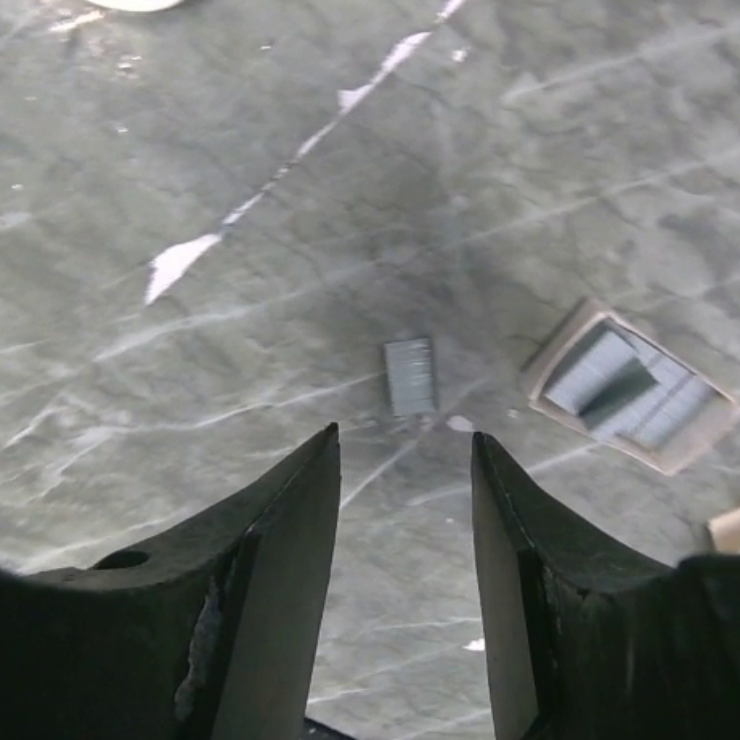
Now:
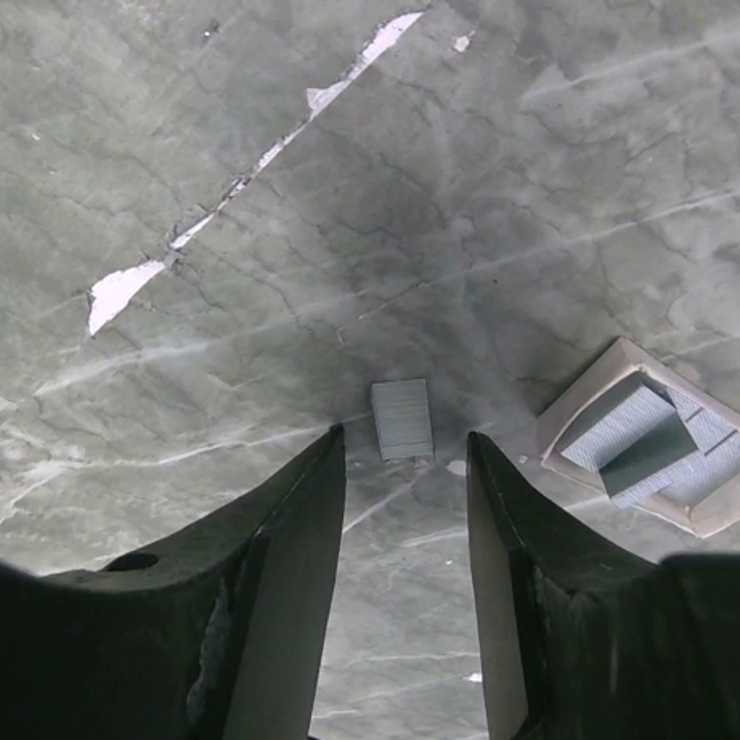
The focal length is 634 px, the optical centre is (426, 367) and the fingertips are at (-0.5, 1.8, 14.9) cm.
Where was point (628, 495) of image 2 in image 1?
[604, 432]
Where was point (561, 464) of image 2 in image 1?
[547, 406]
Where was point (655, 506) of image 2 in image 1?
[627, 447]
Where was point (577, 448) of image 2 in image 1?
[559, 392]
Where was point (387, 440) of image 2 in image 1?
[397, 396]
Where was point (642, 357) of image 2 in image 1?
[608, 309]
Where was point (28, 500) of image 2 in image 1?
[74, 467]
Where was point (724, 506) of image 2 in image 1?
[685, 448]
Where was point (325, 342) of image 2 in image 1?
[346, 306]
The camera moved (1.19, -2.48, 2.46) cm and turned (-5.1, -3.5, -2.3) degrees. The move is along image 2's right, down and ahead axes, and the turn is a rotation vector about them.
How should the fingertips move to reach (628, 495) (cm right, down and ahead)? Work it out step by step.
Match in image 1: (604, 432)
Lens distortion: small
Without the rotation = (604, 432) rotated by (5.1, 3.5, 2.3) degrees = (644, 384)
Parallax in y = 384 - 495 = -111 px
Pixels from centre = 384 - 367 = 17 px
Depth = (focal length * move down - pixels from centre * move ahead) / parallax = (634 * (-2.48) - 17 * 2.46) / (-111) = (-1572.32 - 41.82) / (-111) = -1614.14 / (-111) = 14.5 cm
Right of the camera = (x - centre x) * depth / focal length = (628 - 426) * 14.5 / 634 = 4.6 cm
Down from the camera = (y - centre y) * depth / focal length = (495 - 367) * 14.5 / 634 = 2.9 cm
From the fingertips = (right, down, depth) - fingertips = (4.6, 2.9, 14.5) - (-0.5, 1.8, 14.9) = (5.1, 1.1, -0.4) cm
Is that point where the fingertips would close? no
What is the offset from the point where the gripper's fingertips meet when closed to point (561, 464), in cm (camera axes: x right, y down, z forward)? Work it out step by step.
Match in image 1: (547, 406)
Lens distortion: small
Without the rotation = (547, 406) rotated by (5.1, 3.5, 2.3) degrees = (587, 355)
Parallax in y = 355 - 464 = -109 px
Pixels from centre = 355 - 367 = -12 px
Depth = (focal length * move down - pixels from centre * move ahead) / parallax = (634 * (-2.48) - (-12) * 2.46) / (-109) = (-1572.32 - (-29.52)) / (-109) = -1542.8 / (-109) = 14.2 cm
Right of the camera = (x - centre x) * depth / focal length = (561 - 426) * 14.2 / 634 = 3.0 cm
Down from the camera = (y - centre y) * depth / focal length = (464 - 367) * 14.2 / 634 = 2.2 cm
From the fingertips = (right, down, depth) - fingertips = (3.0, 2.2, 14.2) - (-0.5, 1.8, 14.9) = (3.5, 0.4, -0.7) cm
Is that point where the fingertips would close? maybe
